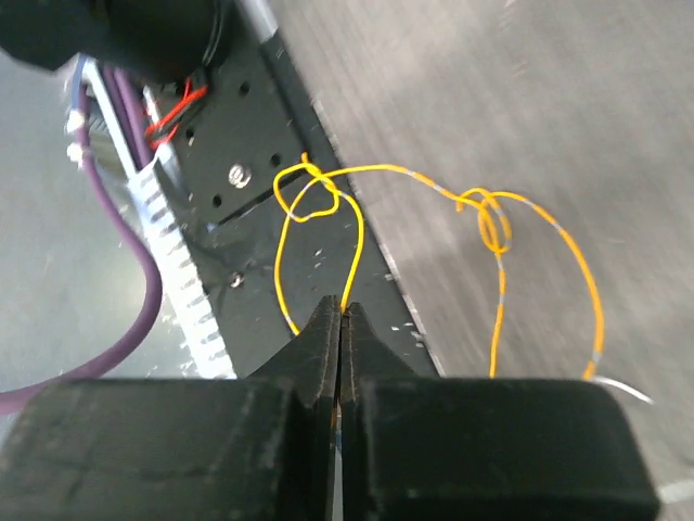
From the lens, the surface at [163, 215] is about 9.6 inches away.
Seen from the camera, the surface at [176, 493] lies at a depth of 1.2 inches.
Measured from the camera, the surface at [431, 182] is 7.1 inches away.
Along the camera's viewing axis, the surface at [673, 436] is 5.9 inches out.
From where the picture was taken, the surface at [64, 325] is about 11.4 inches away.
